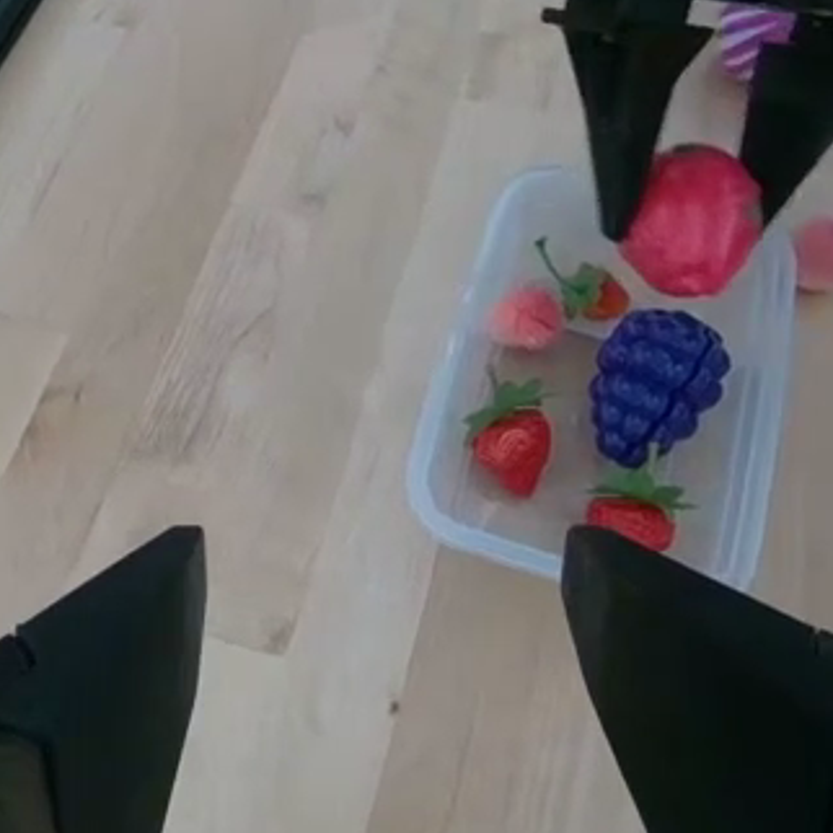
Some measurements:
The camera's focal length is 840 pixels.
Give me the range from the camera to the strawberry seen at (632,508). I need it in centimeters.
It's roughly 31.3 centimeters from the lens.
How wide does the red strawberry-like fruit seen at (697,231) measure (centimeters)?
I'd estimate 4.0 centimeters.
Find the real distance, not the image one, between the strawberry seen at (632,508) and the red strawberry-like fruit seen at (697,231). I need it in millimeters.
They're about 103 millimeters apart.
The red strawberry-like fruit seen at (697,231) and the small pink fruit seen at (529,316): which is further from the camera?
The small pink fruit.
